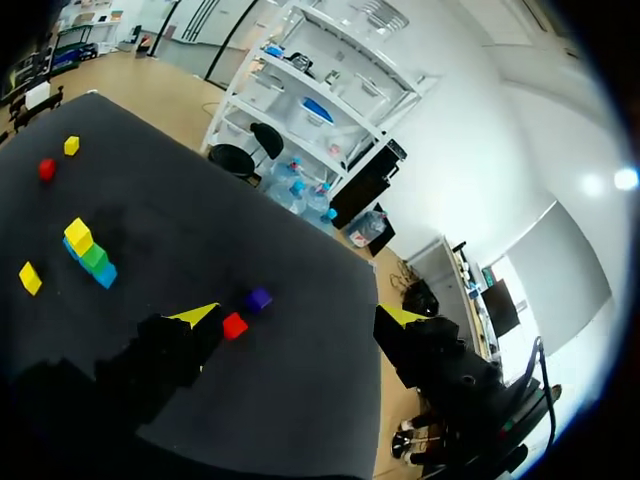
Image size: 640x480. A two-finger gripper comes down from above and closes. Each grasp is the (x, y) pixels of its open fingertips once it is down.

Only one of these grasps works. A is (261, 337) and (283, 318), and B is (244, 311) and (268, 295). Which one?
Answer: B

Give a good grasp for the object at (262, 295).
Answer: [[245, 289], [264, 313]]

